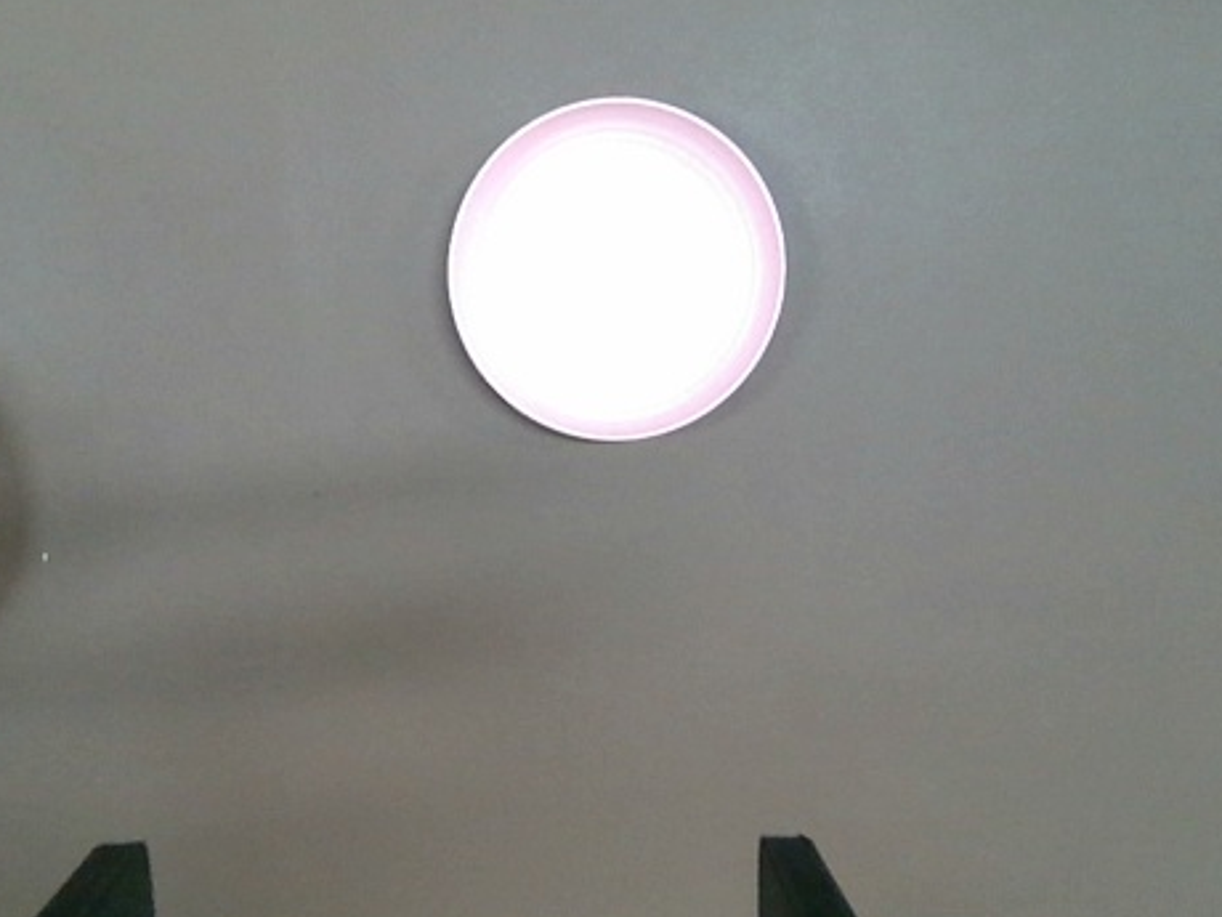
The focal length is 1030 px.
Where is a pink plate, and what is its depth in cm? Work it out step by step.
Location: (617, 272)
Edge pixels: (616, 97), (616, 439)
Span in pixels = 439 − 97 = 342 px
Physical span ≈ 19.7 cm
Distance = focal length × physical span / span in pixels = 1030 × 19.7 / 342 = 59.3 cm
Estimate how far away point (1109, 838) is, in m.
0.662
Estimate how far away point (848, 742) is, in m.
0.655
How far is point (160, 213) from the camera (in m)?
0.612
